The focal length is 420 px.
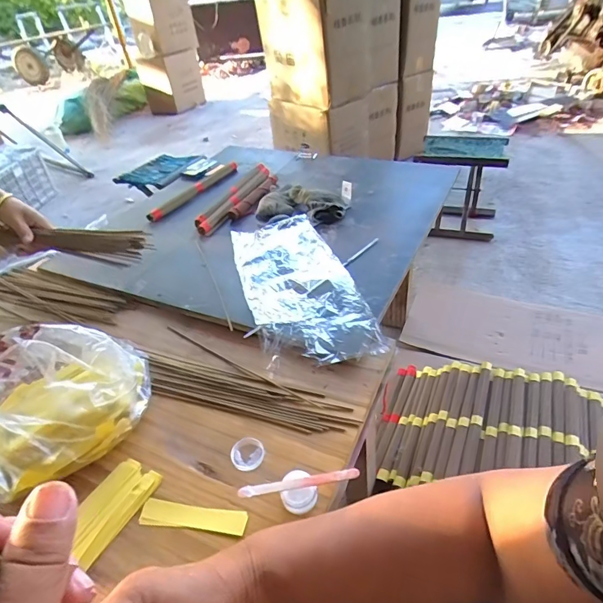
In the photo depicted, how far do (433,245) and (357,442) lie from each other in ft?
3.672

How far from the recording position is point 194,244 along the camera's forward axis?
0.845 m

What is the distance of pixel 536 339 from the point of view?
1106mm

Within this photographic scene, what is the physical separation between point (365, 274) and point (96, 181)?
7.362 ft

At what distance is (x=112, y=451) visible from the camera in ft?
1.643

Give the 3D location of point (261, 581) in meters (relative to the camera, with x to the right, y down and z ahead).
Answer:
(-0.025, 0.180, 0.267)

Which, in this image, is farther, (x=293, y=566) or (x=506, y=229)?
(x=506, y=229)

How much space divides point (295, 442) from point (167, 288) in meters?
0.374

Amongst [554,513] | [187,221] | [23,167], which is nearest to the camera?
[554,513]

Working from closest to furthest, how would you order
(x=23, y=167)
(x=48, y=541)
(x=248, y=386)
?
(x=48, y=541), (x=248, y=386), (x=23, y=167)

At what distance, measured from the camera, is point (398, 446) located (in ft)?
2.833

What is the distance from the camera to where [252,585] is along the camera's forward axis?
0.264m

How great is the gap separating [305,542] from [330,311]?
37.1cm

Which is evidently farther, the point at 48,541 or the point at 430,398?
the point at 430,398

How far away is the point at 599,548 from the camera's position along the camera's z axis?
215 millimetres

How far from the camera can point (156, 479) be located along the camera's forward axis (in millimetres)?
463

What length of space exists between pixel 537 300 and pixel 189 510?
114.4 centimetres

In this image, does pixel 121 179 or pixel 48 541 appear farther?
pixel 121 179

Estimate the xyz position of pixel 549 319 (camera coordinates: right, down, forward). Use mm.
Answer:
(681, 50, 1146)

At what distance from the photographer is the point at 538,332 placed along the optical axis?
3.677 feet

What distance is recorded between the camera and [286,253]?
0.729 m

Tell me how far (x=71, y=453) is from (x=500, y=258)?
1344mm

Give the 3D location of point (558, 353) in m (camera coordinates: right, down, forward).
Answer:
(0.654, 0.131, 1.062)
